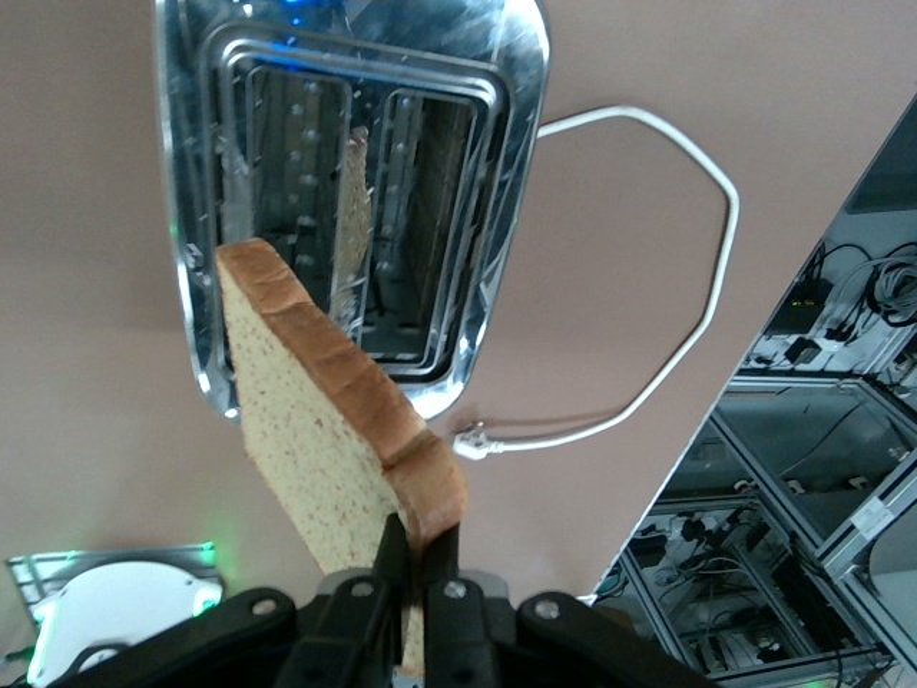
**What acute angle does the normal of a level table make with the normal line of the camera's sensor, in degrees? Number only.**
39

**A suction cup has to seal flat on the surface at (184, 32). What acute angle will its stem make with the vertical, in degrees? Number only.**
9

